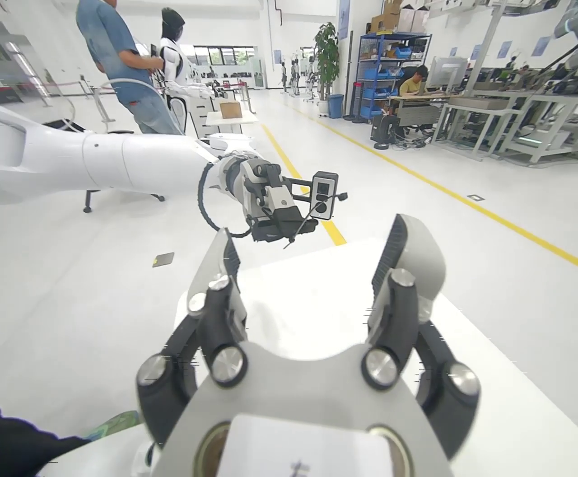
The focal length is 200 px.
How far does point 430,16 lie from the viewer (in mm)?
4315

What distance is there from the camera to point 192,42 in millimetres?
5192

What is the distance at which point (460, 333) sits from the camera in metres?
0.424

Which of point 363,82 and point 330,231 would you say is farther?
point 363,82

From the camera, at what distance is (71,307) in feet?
3.977

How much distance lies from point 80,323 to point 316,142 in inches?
144.52

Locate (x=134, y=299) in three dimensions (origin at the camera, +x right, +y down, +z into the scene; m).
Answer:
(-1.078, 0.480, 1.259)

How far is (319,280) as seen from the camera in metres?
0.524

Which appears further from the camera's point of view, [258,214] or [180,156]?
[180,156]

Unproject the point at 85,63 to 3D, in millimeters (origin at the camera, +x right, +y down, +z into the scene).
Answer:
(-5204, -3767, 4698)

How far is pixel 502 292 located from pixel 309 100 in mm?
6644

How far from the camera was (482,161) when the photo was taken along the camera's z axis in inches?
114.25

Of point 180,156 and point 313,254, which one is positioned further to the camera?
point 313,254

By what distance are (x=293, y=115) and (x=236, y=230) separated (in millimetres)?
4689

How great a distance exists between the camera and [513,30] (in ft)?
10.160

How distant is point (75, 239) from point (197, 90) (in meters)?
1.811

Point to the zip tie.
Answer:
(342,196)

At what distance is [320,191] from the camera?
28.7 centimetres
